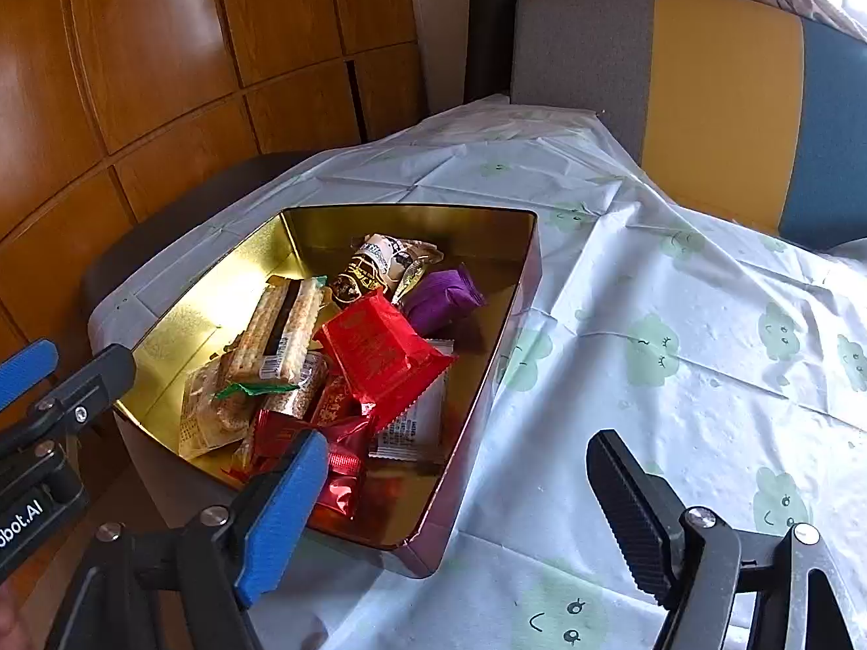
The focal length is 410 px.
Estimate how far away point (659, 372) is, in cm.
24.4
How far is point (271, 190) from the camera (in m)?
0.579
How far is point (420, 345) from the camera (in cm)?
23.6
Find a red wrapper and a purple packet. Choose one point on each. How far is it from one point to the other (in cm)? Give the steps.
Red wrapper: pixel (387, 364), depth ≈ 22.0 cm
Purple packet: pixel (443, 296), depth ≈ 26.6 cm
Difference across the image ≈ 5.0 cm
Depth difference = 26.6 − 22.0 = 4.6 cm
Distance = √(difference across the image² + depth difference²) = √(5.0² + 4.6²) = 6.8 cm
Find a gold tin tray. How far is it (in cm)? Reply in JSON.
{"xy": [402, 521], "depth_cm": 19.2}
